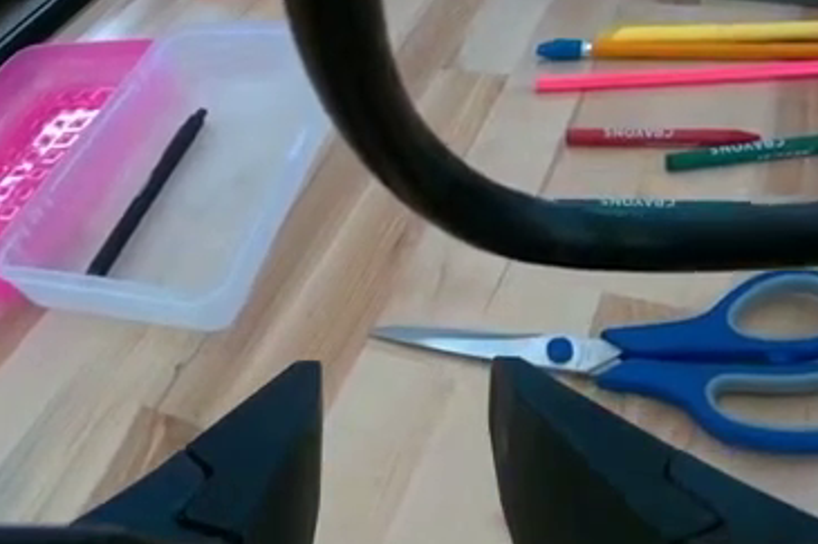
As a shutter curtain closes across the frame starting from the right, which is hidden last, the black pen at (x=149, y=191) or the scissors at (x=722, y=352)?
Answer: the black pen
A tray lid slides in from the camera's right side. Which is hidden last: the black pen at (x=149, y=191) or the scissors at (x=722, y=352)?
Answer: the black pen
